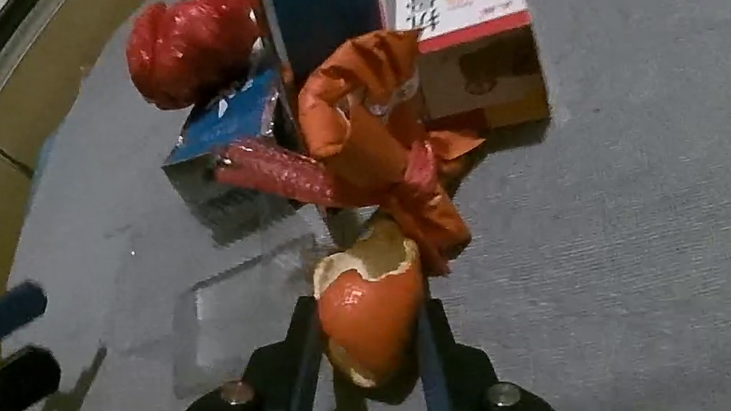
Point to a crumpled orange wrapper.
(379, 132)

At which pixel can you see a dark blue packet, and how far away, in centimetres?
(325, 3), 12.1cm

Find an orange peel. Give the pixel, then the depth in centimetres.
(371, 319), 10.8cm

